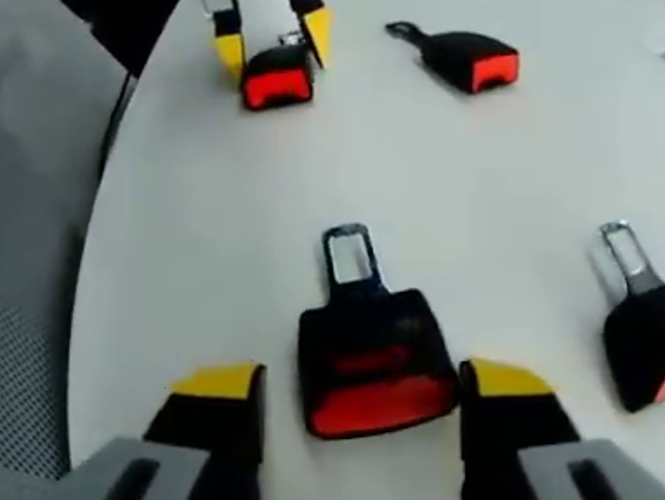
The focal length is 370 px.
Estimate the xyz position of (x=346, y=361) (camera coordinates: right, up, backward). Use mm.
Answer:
(4, -35, -110)

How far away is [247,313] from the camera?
0.155 m

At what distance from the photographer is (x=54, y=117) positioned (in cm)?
22.9

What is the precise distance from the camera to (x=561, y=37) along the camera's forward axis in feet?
0.959

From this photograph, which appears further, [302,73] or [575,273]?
[302,73]

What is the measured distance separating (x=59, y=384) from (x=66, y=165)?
17.6cm

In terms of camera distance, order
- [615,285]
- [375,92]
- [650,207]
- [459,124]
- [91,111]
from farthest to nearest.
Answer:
[91,111]
[375,92]
[459,124]
[650,207]
[615,285]

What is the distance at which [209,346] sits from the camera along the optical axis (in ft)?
0.481

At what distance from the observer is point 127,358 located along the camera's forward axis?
0.145 meters

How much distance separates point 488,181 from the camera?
7.15 inches

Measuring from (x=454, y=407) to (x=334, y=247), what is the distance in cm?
9.0

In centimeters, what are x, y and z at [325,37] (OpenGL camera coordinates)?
(-0.7, 17.0, -25.9)

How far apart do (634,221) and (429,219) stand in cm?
12.0

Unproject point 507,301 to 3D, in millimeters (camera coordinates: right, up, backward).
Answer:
(73, -23, -141)

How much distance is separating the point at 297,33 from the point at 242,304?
0.311 m

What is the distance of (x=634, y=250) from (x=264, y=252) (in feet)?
0.616

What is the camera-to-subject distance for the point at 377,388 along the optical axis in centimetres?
10.5

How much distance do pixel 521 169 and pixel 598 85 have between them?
0.158 meters

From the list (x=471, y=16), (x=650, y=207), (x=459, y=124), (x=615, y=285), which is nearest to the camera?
(x=615, y=285)

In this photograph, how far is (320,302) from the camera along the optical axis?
15.3 cm

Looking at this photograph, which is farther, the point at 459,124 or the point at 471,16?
the point at 471,16

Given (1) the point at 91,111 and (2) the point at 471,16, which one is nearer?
(1) the point at 91,111

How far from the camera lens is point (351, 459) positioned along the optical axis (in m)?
0.114
